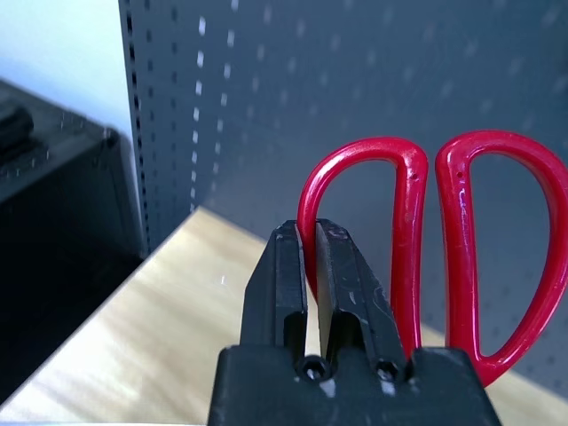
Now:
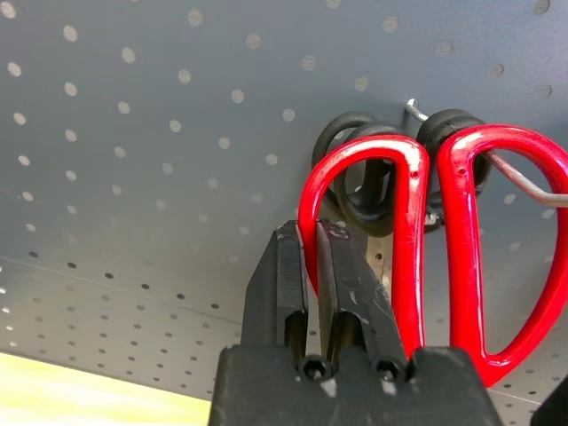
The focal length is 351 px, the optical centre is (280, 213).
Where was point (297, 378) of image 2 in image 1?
on the gripper
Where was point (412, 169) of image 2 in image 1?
moved
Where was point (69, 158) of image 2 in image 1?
[342, 24]
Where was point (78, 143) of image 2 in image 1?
[354, 7]
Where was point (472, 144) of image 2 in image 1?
moved
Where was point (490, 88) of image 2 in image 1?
out of view
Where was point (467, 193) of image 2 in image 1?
moved
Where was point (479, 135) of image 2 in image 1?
moved
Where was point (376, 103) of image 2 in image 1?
out of view
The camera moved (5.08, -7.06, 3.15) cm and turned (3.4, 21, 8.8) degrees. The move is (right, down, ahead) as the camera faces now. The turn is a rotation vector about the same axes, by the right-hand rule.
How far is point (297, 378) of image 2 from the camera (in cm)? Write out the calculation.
Match in image 1: it moves with the camera, so can't triangulate
Estimated depth ≈ 5.6 cm
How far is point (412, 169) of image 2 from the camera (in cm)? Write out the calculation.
Match in image 1: it moved, so can't triangulate
Estimated depth ≈ 10.5 cm
